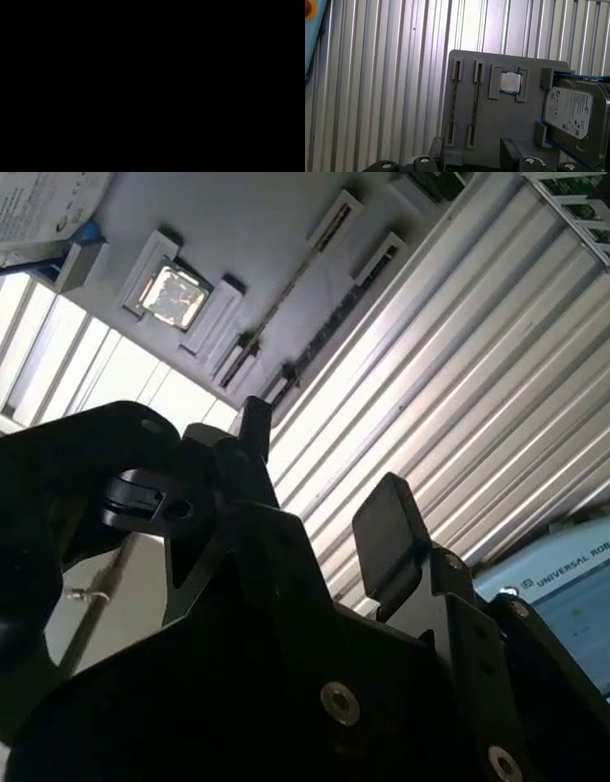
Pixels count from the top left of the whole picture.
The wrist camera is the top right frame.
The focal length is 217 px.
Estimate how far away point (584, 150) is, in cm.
25.4
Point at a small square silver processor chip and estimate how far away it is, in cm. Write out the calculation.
Pixel: (510, 82)
Edges: (509, 93), (512, 72)
Span in pixels = √((512 - 509)² + (93 - 72)²) = 21 px
Physical span ≈ 3.5 cm
Distance from the camera = focal length · physical span / span in pixels = 217 · 3.5 / 21 = 36.2 cm
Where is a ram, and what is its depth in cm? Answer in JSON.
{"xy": [475, 101], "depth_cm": 36.6}
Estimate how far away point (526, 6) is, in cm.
37.1
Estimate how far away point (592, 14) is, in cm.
37.3
